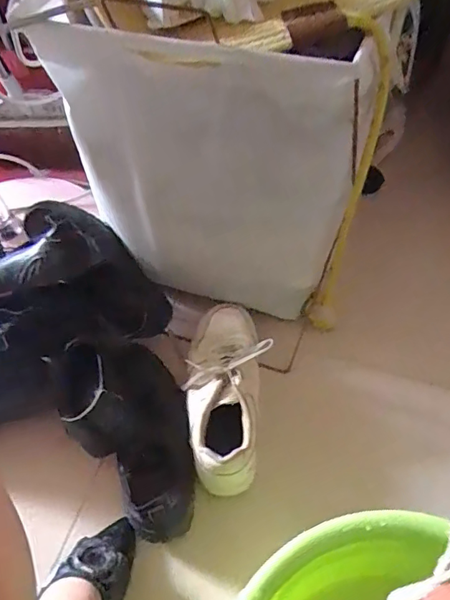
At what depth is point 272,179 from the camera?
55.4 cm

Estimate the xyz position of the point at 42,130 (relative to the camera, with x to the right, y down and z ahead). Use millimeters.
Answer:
(-348, -323, 917)

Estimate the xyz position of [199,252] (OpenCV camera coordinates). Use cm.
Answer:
(-3.5, -6.6, 66.7)

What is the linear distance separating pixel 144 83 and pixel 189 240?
0.210 m

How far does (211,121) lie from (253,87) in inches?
2.55

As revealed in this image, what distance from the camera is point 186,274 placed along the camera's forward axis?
706mm

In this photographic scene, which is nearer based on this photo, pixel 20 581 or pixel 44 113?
pixel 20 581

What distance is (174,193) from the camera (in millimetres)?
610

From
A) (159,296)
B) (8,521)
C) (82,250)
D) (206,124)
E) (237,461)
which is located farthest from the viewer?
(159,296)

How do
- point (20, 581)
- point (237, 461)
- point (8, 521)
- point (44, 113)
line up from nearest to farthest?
point (8, 521) < point (20, 581) < point (237, 461) < point (44, 113)

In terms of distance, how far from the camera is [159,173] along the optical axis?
61.2 cm

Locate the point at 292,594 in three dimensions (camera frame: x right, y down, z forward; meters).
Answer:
(0.067, 0.289, 0.473)

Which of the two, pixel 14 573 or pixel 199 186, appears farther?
pixel 199 186

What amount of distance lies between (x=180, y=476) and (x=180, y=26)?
516mm

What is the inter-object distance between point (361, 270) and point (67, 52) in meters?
0.803

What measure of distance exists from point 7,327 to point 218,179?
0.365m

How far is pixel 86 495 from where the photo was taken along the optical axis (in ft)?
2.142

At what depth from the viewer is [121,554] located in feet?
1.823

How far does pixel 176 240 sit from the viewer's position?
0.665 m

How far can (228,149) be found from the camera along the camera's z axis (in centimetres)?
52.3

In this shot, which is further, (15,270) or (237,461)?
(15,270)

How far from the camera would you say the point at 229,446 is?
0.575 metres

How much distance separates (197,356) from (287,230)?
0.899ft
